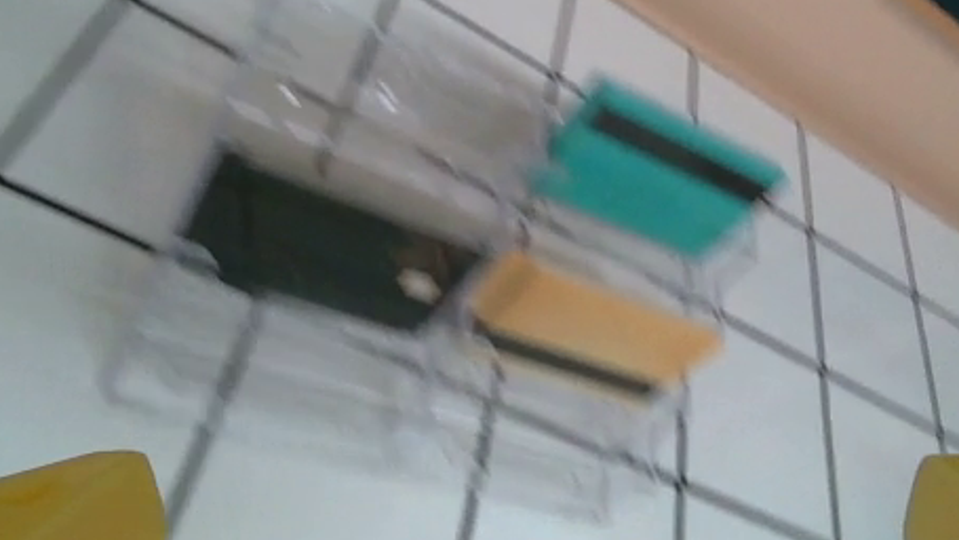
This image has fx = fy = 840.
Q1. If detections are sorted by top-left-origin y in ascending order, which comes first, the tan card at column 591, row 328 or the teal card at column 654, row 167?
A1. the teal card

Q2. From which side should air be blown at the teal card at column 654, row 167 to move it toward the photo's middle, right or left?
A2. right

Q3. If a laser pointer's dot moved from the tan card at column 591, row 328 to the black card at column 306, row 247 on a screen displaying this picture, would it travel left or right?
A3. left

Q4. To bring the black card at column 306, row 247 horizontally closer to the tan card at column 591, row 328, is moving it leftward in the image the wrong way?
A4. yes

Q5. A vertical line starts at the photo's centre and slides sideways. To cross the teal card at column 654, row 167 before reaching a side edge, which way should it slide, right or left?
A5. right

